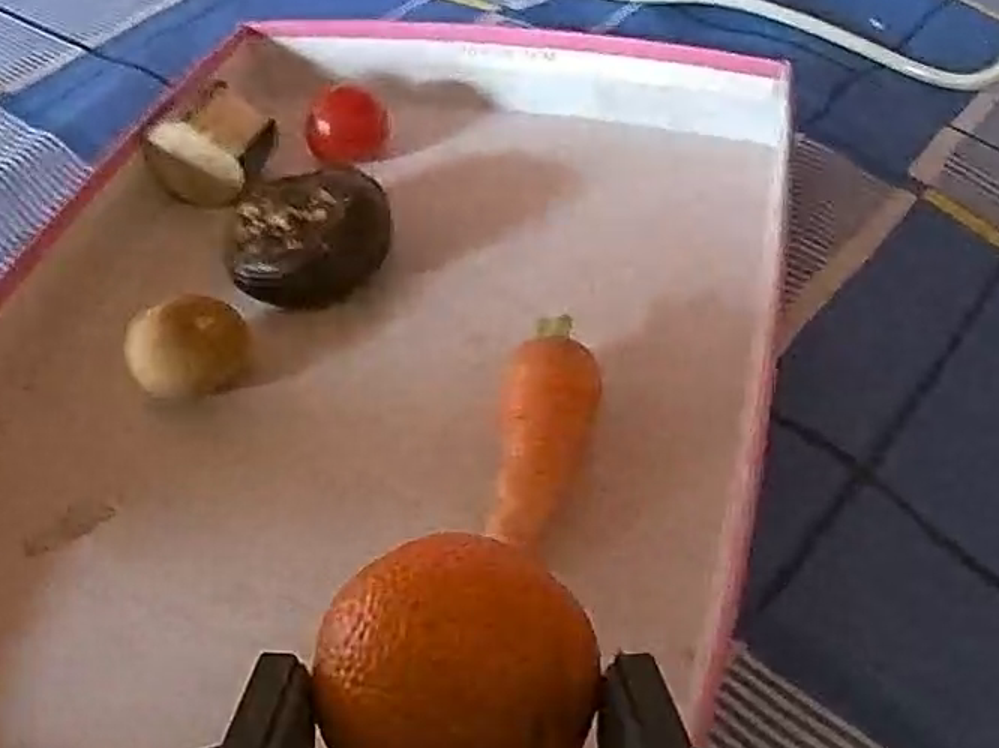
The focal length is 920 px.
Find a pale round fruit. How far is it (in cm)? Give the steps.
Location: (186, 347)
Opposite edges: (127, 364), (251, 331)
Size in pixels = √((251 − 127)² + (364 − 331)²) = 128 px
Actual size ≈ 3.0 cm
Distance = focal length × actual size / size in pixels = 920 × 3.0 / 128 = 21.6 cm
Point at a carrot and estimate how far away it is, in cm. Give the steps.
Location: (551, 436)
Opposite edges: (499, 423), (589, 446)
Size in pixels = √((589 − 499)² + (446 − 423)²) = 93 px
Actual size ≈ 1.9 cm
Distance = focal length × actual size / size in pixels = 920 × 1.9 / 93 = 18.8 cm
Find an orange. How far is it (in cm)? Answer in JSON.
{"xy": [456, 676], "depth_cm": 10.7}
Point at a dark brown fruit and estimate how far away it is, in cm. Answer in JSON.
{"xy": [314, 242], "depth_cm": 21.9}
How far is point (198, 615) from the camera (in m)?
0.181
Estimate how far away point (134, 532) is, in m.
0.196
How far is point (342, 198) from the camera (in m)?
0.224
